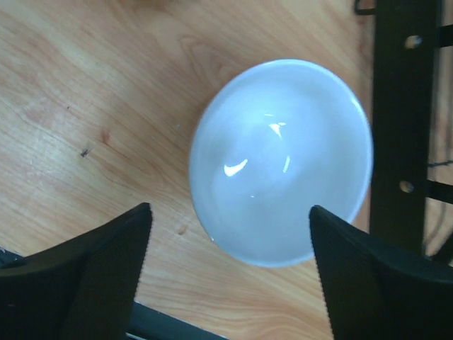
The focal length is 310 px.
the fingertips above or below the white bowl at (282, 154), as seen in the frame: below
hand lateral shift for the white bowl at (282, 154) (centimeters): right by 3.6
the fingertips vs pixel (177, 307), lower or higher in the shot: higher
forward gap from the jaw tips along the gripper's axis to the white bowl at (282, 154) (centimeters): 6.9
